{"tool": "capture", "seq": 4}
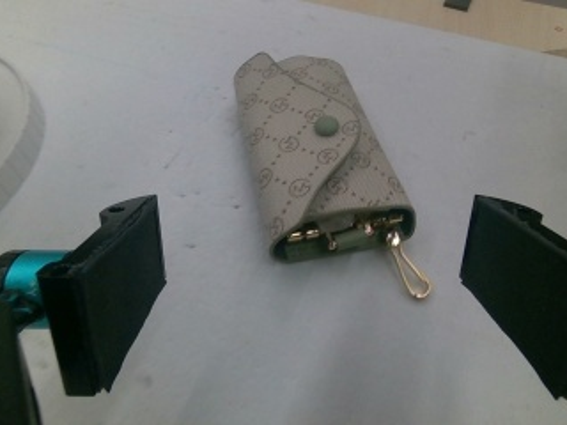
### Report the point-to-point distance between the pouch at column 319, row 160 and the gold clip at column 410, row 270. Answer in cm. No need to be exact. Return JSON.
{"estimate_cm": 6}

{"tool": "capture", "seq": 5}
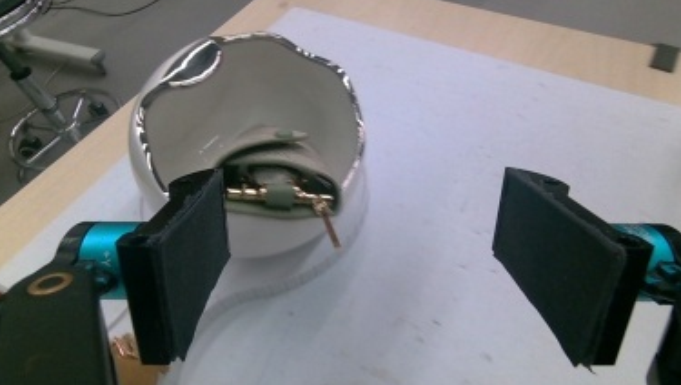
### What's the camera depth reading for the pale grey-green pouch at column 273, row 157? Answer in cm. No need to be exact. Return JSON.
{"estimate_cm": 18}

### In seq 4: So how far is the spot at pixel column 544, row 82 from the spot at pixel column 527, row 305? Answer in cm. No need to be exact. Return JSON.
{"estimate_cm": 22}

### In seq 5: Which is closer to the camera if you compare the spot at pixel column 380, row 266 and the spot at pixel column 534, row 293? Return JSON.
{"estimate": "spot at pixel column 534, row 293"}

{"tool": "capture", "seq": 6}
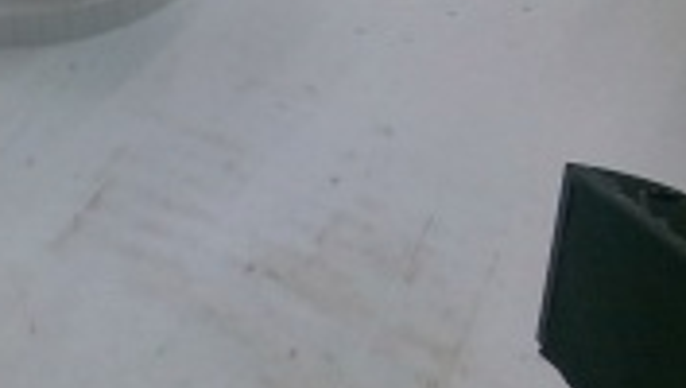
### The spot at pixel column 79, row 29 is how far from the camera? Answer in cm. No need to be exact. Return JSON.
{"estimate_cm": 31}

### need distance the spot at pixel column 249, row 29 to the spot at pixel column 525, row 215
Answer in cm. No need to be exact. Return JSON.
{"estimate_cm": 13}

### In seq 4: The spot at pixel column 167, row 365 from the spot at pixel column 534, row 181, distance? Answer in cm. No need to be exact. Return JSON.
{"estimate_cm": 19}

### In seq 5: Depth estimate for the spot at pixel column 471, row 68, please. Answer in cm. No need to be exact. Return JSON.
{"estimate_cm": 38}

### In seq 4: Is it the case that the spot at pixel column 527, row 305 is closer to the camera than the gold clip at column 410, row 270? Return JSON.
{"estimate": true}

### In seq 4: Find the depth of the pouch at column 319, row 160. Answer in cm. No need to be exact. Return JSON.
{"estimate_cm": 16}

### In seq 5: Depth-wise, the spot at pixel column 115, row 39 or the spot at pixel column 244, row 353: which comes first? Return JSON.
{"estimate": "spot at pixel column 244, row 353"}

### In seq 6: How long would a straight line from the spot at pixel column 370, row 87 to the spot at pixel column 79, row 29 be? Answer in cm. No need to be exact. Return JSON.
{"estimate_cm": 11}

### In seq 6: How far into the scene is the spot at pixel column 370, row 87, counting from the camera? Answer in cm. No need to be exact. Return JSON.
{"estimate_cm": 32}

